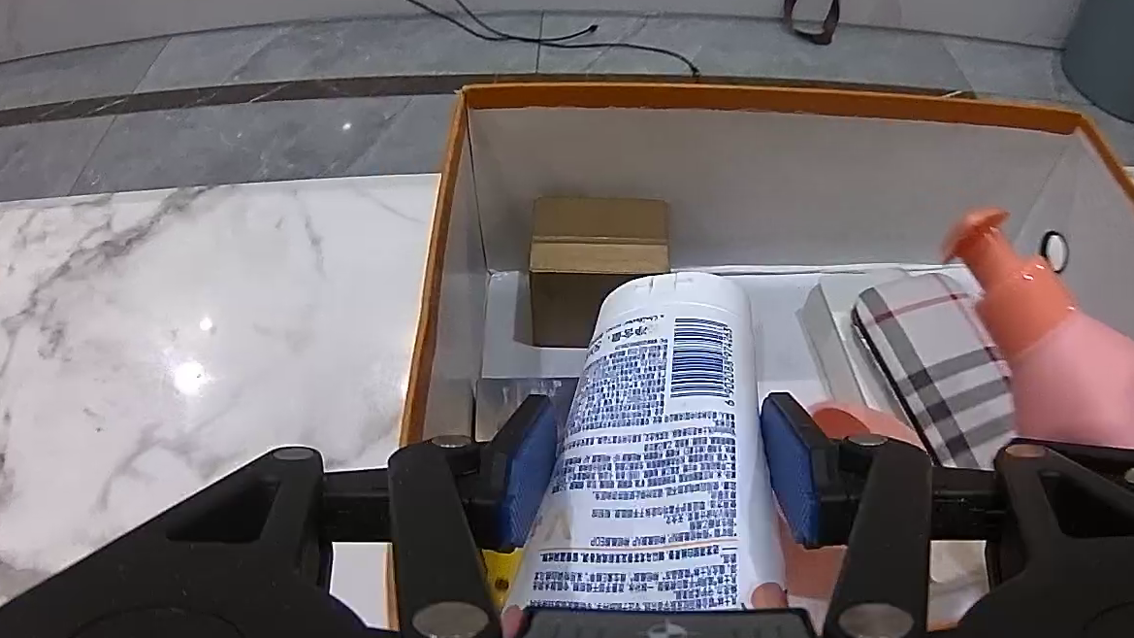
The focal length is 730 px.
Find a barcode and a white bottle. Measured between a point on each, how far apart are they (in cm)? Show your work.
Barcode: at (702, 345), depth ≈ 14.9 cm
White bottle: at (660, 503), depth ≈ 12.3 cm
Gap in the image plane ≈ 2.6 cm
Depth gap = 14.9 − 12.3 = 2.6 cm
Distance = √(gap in the image plane² + depth gap²) = √(2.6² + 2.6²) = 3.7 cm
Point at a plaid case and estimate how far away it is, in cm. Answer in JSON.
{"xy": [918, 323], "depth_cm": 29.1}
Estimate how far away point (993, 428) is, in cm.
25.8
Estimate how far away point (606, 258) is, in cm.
29.2
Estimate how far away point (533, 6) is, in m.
1.246
